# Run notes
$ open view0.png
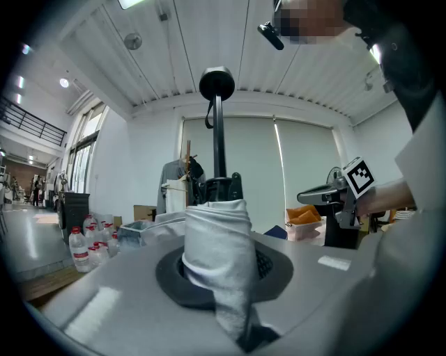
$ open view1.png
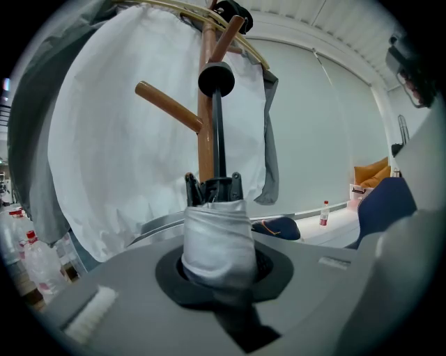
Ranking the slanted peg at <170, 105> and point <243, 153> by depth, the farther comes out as point <243, 153>.
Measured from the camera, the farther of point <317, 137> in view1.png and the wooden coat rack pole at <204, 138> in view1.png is point <317, 137> in view1.png.
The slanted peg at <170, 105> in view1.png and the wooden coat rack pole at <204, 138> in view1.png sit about six centimetres from each other.
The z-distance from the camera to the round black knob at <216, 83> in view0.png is ten centimetres.
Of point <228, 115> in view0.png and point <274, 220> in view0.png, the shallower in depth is point <274, 220> in view0.png.
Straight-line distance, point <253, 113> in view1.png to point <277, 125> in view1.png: sixty-six centimetres.
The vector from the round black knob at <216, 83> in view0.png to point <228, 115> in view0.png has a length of one hundred ninety-six centimetres.
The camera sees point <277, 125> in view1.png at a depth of seventy-one centimetres.
